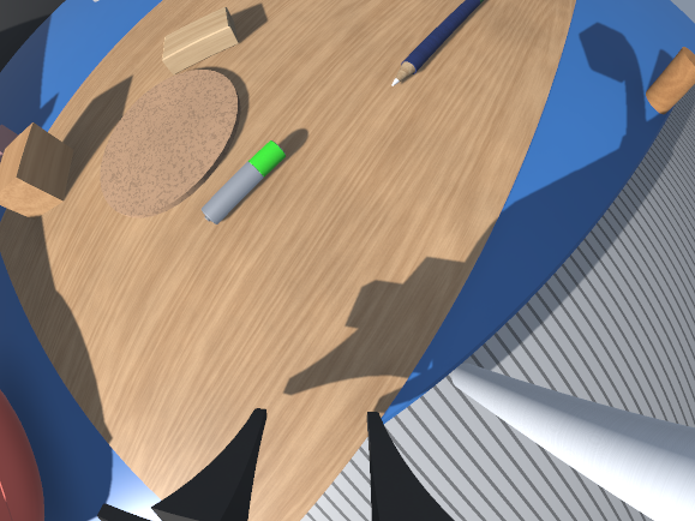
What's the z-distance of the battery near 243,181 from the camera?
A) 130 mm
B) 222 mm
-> A) 130 mm
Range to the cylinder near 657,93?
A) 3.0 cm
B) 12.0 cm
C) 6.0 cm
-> B) 12.0 cm
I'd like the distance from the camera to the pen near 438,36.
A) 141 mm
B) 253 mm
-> A) 141 mm
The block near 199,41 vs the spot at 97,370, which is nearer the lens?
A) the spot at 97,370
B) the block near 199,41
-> A) the spot at 97,370
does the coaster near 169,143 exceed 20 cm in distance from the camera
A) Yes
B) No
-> B) No
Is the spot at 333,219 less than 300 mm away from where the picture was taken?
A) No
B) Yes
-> B) Yes
